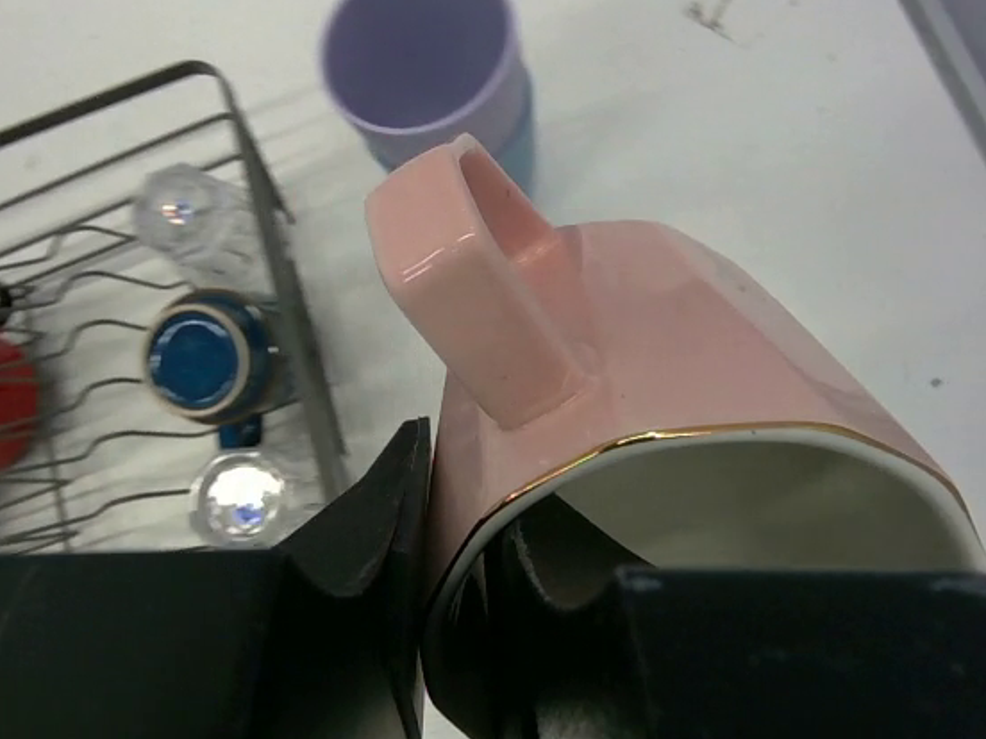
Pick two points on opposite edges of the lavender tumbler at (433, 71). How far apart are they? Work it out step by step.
Actual size ≈ 7.6 cm
Edge pixels: (324, 71), (526, 71)
Apparent size = 526 - 324 = 202 px
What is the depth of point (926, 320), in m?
0.349
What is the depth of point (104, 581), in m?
0.034
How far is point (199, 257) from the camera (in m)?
0.337
